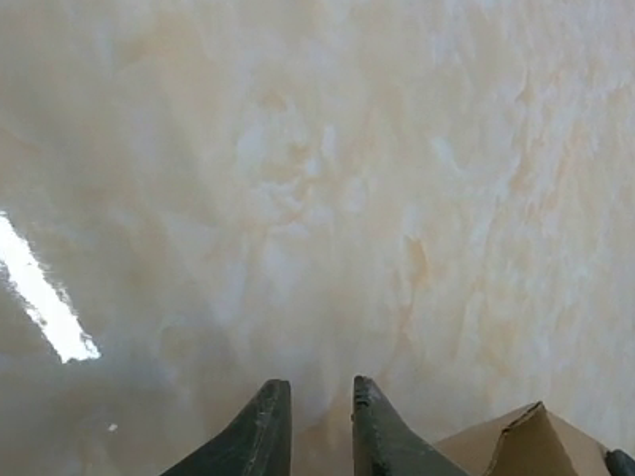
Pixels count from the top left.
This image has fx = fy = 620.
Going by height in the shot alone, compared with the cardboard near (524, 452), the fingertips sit higher.
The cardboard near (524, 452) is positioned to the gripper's right.
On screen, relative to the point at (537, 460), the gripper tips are higher.
